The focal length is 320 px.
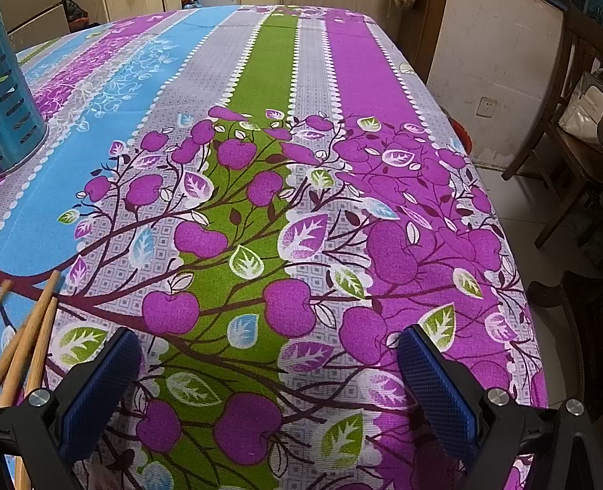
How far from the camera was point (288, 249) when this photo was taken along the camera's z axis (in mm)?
135

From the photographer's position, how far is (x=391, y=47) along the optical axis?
309mm

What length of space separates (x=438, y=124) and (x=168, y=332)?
216 mm

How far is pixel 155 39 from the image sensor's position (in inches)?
11.90

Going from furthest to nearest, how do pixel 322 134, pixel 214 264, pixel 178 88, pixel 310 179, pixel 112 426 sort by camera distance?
pixel 178 88, pixel 322 134, pixel 310 179, pixel 214 264, pixel 112 426

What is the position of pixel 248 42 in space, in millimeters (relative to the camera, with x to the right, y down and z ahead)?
(-50, -211, 284)

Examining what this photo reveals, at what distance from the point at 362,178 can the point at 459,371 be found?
11.0 cm

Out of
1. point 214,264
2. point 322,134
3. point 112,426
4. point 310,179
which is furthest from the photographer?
point 322,134

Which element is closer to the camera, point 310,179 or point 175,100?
point 310,179

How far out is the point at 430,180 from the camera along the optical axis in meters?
0.168

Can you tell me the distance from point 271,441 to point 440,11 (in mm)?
1212

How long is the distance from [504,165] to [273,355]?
1.671 metres

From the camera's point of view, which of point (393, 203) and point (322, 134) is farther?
point (322, 134)

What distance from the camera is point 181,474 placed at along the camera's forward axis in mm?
79

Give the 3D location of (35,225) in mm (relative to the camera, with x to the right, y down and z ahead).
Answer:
(-146, -10, 132)

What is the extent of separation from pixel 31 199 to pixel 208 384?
158 mm

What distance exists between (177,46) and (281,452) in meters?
0.362

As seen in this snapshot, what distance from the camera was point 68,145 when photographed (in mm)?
173

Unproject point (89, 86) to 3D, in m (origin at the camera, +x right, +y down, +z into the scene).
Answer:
(-0.196, -0.151, 0.227)

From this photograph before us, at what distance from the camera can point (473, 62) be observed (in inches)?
37.25

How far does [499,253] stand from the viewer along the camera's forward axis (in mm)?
142

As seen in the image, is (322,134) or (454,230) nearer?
(454,230)

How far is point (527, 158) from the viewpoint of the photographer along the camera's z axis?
48.21 inches
